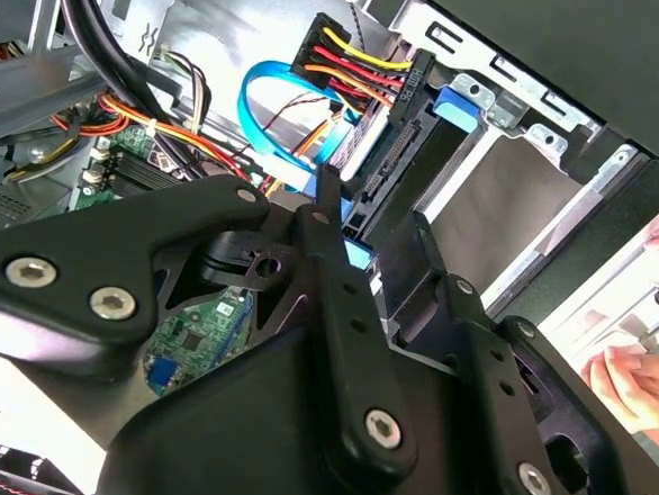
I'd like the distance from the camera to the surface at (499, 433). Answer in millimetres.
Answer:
About 75mm.
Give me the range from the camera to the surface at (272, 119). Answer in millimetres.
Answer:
About 324mm.
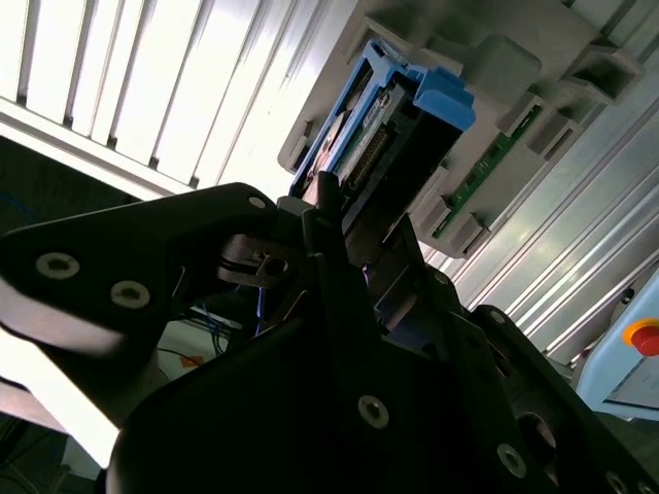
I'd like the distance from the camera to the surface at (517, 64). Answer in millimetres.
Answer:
About 191mm.
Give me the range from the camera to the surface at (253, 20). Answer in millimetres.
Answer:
About 314mm.
